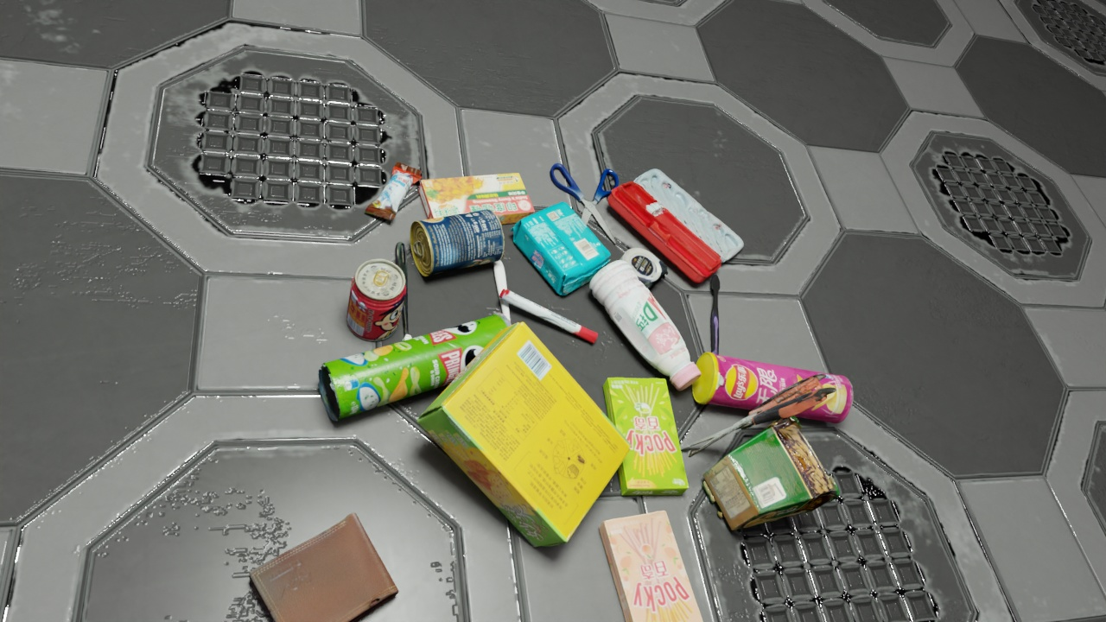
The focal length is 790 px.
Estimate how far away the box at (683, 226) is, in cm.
125.2
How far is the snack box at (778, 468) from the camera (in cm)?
98.2
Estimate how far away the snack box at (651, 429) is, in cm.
102.2
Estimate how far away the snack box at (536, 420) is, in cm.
91.4
